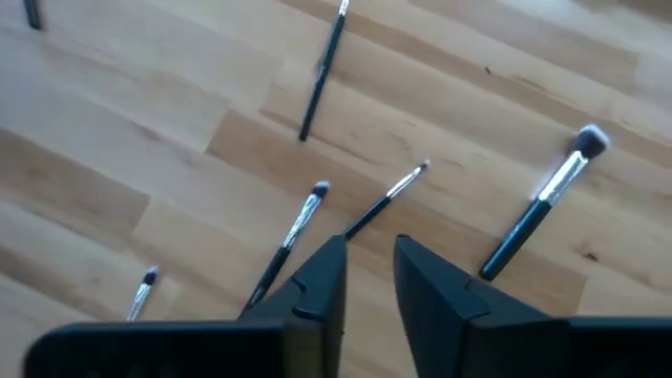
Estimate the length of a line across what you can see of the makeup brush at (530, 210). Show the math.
Physical size ≈ 14.0 cm
Edge pixels: (479, 270), (601, 130)
Size in the image = √((601 − 479)² + (270 − 130)²) = 186 px
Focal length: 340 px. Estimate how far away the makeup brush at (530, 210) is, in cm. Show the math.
Depth = focal length × physical size ÷ size in the image = 340 × 14.0 ÷ 186 = 25.6 cm
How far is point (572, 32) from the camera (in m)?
0.28
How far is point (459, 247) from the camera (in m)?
0.24
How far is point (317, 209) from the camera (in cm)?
24.3
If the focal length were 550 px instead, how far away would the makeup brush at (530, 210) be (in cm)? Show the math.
Depth = focal length × physical size ÷ size in the image = 550 × 14.0 ÷ 186 = 41.4 cm
